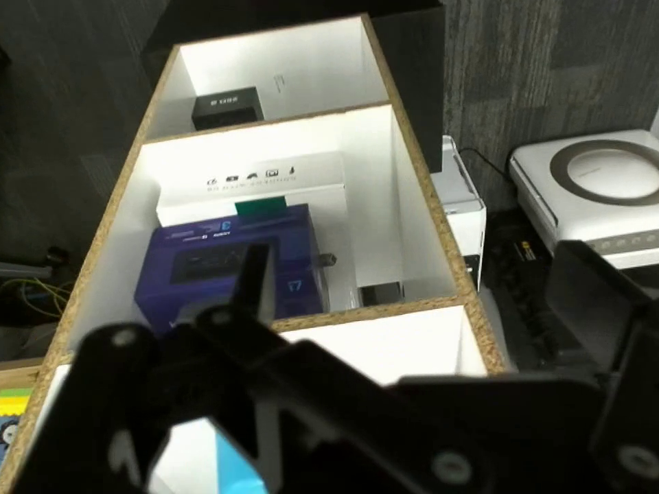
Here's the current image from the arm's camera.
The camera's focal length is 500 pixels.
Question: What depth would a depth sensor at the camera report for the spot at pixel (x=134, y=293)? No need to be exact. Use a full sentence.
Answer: Along the camera's viewing axis, the spot at pixel (x=134, y=293) is 48 cm out.

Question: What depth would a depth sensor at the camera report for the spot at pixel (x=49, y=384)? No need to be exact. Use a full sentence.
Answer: Along the camera's viewing axis, the spot at pixel (x=49, y=384) is 33 cm out.

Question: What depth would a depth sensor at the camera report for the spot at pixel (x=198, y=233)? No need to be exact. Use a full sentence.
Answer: Along the camera's viewing axis, the spot at pixel (x=198, y=233) is 53 cm out.

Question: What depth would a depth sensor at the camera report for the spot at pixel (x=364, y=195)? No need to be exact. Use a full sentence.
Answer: Along the camera's viewing axis, the spot at pixel (x=364, y=195) is 62 cm out.

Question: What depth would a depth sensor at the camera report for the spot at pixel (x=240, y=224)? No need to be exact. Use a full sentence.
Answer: Along the camera's viewing axis, the spot at pixel (x=240, y=224) is 53 cm out.

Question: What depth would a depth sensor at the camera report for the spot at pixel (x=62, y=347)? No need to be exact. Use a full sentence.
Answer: Along the camera's viewing axis, the spot at pixel (x=62, y=347) is 36 cm out.

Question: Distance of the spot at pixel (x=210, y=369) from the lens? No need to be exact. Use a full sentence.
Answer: The distance from the camera to the spot at pixel (x=210, y=369) comes out to 10 cm.

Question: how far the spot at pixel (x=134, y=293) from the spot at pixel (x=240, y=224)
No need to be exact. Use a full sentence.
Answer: The spot at pixel (x=134, y=293) and the spot at pixel (x=240, y=224) sit about 13 cm from each other.

